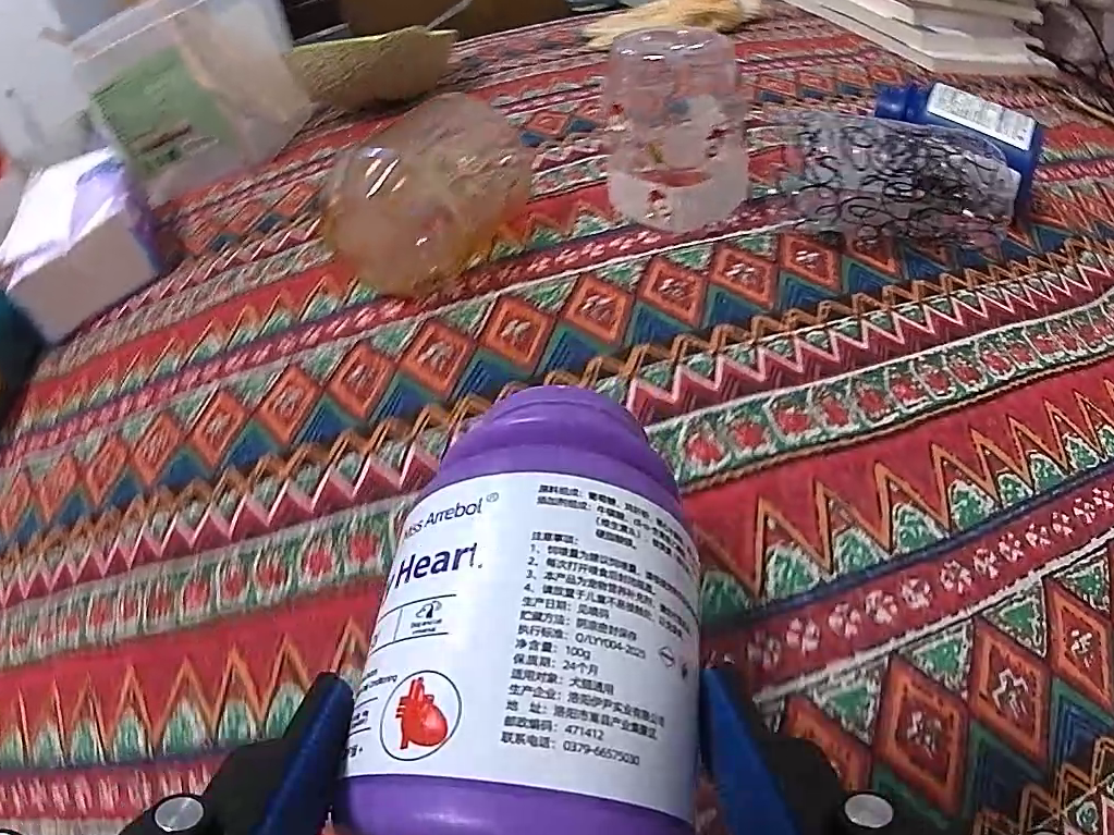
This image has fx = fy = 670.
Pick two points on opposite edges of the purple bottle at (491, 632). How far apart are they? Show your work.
Actual span: about 5.5 cm
Opposite edges: (376, 619), (700, 658)
Span in pixels = sqrt((700 - 376)^2 + (658 - 619)^2) = 326 px
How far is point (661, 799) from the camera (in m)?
0.09
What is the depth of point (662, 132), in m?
0.26
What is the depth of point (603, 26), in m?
0.49
